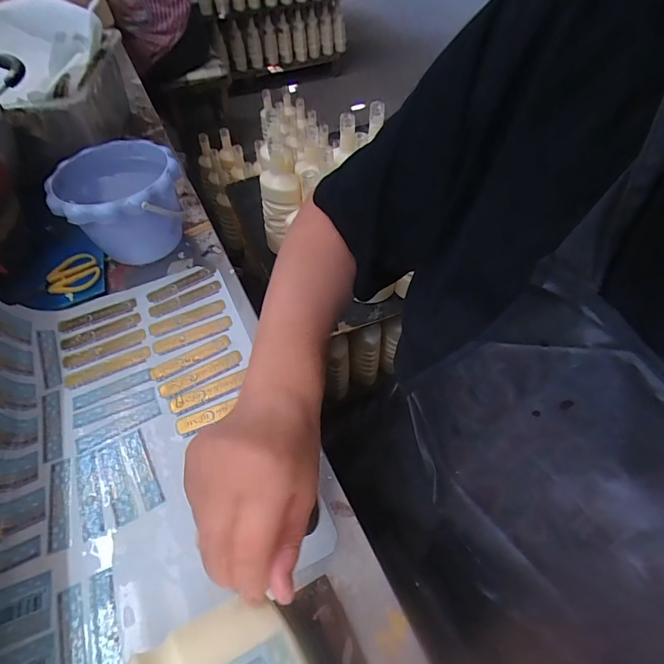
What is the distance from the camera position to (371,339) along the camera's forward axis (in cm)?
91.9

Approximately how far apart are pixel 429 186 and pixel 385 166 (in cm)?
4.9

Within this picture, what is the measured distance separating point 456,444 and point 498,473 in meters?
0.028

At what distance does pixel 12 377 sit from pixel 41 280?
0.153m

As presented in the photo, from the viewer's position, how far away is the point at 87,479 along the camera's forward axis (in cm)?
39.0

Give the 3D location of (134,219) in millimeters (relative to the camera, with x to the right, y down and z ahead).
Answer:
(-233, -133, 489)

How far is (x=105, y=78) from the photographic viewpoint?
676mm

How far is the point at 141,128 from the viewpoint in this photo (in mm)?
806

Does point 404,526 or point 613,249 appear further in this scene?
point 404,526

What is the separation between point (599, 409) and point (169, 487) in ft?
1.150

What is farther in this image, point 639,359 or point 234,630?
point 234,630

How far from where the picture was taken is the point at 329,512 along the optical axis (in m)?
0.366

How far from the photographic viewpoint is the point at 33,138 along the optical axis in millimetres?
589

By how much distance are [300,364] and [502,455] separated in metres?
0.150

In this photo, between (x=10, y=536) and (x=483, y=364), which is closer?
(x=483, y=364)

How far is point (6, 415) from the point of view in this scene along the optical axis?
41.4cm

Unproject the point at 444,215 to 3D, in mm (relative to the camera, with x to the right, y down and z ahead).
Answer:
(71, -73, 261)

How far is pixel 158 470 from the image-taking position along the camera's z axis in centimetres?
39.3

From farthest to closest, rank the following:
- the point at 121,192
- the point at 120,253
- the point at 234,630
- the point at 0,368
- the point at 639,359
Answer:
the point at 121,192
the point at 120,253
the point at 0,368
the point at 234,630
the point at 639,359

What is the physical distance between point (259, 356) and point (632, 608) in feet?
0.858

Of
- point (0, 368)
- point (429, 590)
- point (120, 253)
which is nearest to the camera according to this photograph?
point (429, 590)

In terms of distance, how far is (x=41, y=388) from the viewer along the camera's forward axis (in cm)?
45.8

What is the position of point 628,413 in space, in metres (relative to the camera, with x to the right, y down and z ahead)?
(0.138, 0.038, 0.194)
